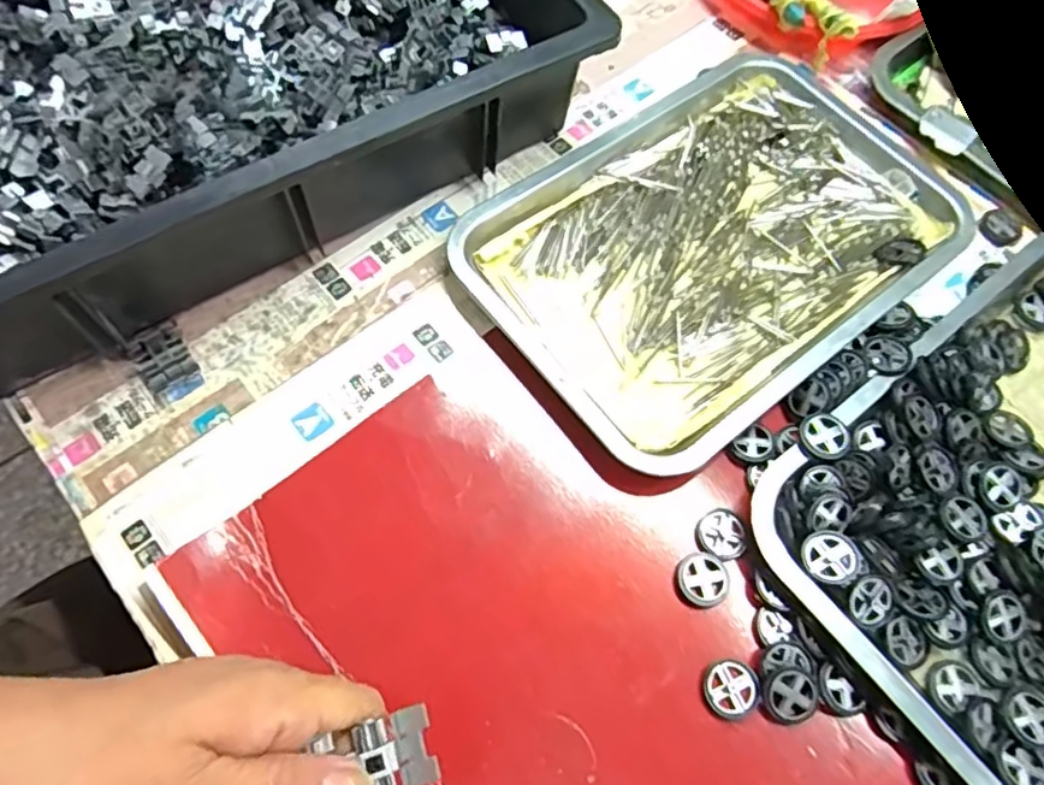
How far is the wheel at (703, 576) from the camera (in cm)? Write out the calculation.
Opposite edges: (703, 552), (703, 609)
True span ≈ 3.0 cm
Apparent span = 609 − 552 = 57 px
Focal length ≈ 710 px
Distance from the camera = focal length × true span ÷ apparent span = 710 × 3.0 ÷ 57 = 37.4 cm
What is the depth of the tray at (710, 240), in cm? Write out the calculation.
Opposite edges: (547, 384), (871, 120)
True span ≈ 27.3 cm
Apparent span = √((871 − 547)² + (384 − 120)²) = 418 px
Distance from the camera = focal length × true span ÷ apparent span = 710 × 27.3 ÷ 418 = 46.4 cm
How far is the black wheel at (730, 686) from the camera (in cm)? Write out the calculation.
Opposite edges: (730, 659), (730, 721)
True span ≈ 3.1 cm
Apparent span = 721 − 659 = 62 px
Distance from the camera = focal length × true span ÷ apparent span = 710 × 3.1 ÷ 62 = 35.5 cm
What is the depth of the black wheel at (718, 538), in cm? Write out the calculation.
Opposite edges: (695, 534), (747, 534)
True span ≈ 2.8 cm
Apparent span = 747 − 695 = 52 px
Distance from the camera = focal length × true span ÷ apparent span = 710 × 2.8 ÷ 52 = 38.2 cm
